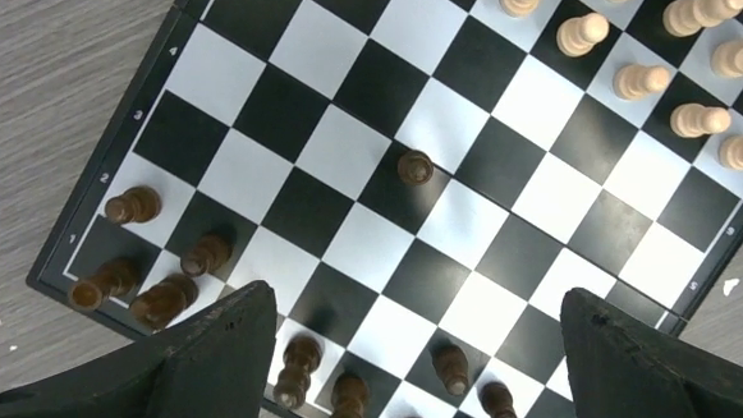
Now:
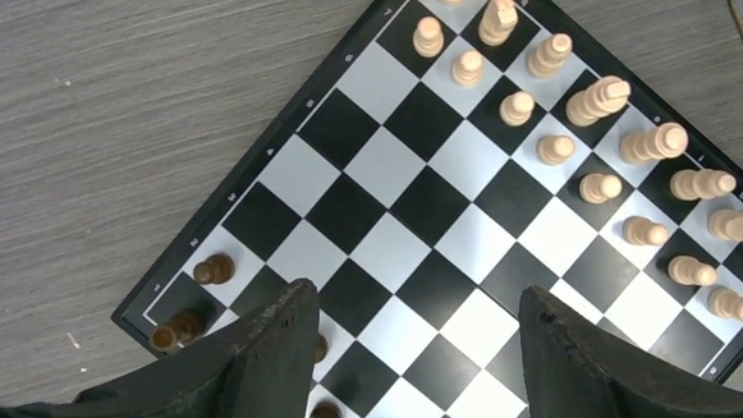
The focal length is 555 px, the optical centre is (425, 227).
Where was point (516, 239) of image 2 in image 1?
[489, 114]
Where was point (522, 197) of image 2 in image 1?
[489, 61]
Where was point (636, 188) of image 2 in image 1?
[623, 30]
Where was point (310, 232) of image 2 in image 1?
[242, 142]
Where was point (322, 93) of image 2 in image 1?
out of view
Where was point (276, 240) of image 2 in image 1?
[204, 159]
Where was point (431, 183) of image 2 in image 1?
[378, 60]
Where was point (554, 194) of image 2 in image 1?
[527, 52]
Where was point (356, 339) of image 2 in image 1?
[321, 260]
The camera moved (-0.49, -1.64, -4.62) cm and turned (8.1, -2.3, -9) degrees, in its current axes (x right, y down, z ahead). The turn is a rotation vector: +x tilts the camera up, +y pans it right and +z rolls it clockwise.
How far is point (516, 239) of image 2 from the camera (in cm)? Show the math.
In image 1: (489, 114)
Lens distortion: small
Corrected for the turn = (489, 114) rotated by (-8.1, 2.3, 9) degrees = (521, 206)
Parallax in y = 206 - 239 = -33 px
Pixels from centre = 206 - 227 = -21 px
Depth = (focal length * move down - pixels from centre * move ahead) / parallax = (555 * (-1.64) - (-21) * (-4.62)) / (-33) = (-910.2 - 97.02) / (-33) = -1007.22 / (-33) = 30.5 cm
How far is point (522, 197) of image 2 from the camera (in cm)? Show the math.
In image 1: (489, 61)
Lens distortion: small
Corrected for the turn = (489, 61) rotated by (-8.1, 2.3, 9) degrees = (528, 156)
Parallax in y = 156 - 197 = -41 px
Pixels from centre = 156 - 227 = -71 px
Depth = (focal length * move down - pixels from centre * move ahead) / parallax = (555 * (-1.64) - (-71) * (-4.62)) / (-41) = (-910.2 - 328.02) / (-41) = -1238.22 / (-41) = 30.2 cm
